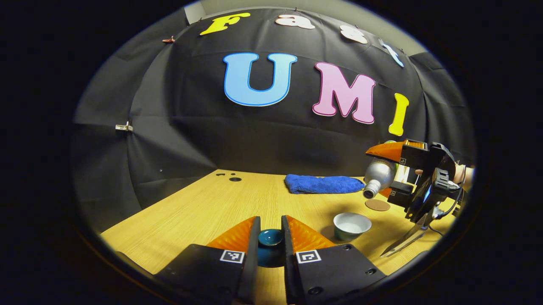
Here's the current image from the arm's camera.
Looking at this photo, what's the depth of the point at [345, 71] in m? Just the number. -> 0.495
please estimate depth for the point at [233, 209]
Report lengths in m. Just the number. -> 0.316
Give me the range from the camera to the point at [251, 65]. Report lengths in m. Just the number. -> 0.488
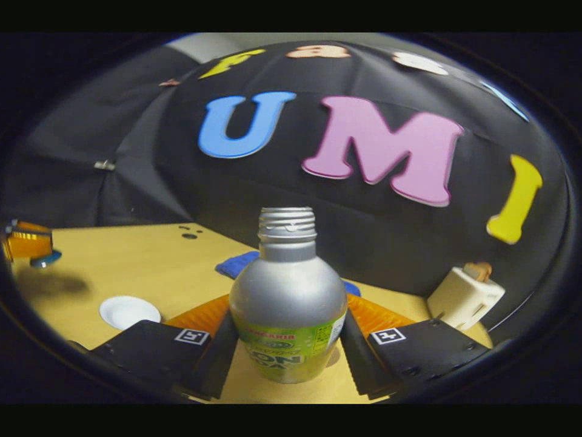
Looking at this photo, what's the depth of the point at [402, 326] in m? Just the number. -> 0.068
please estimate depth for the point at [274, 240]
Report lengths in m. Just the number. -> 0.087
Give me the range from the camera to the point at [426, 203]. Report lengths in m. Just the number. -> 0.374
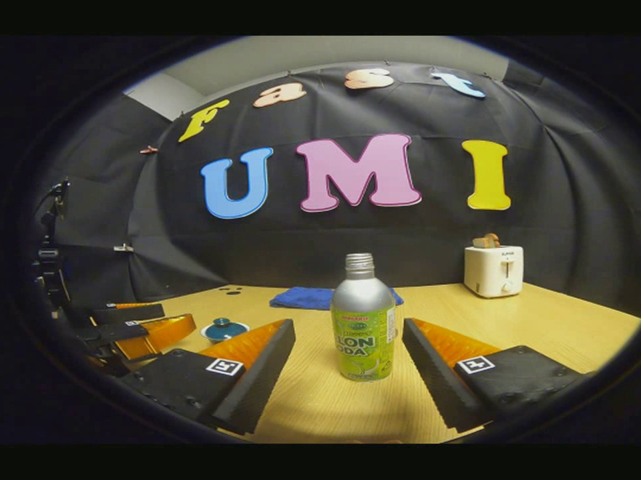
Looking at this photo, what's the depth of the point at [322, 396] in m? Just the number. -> 0.176
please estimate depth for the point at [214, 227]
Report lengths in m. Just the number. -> 0.725
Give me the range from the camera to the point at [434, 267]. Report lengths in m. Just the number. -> 0.610
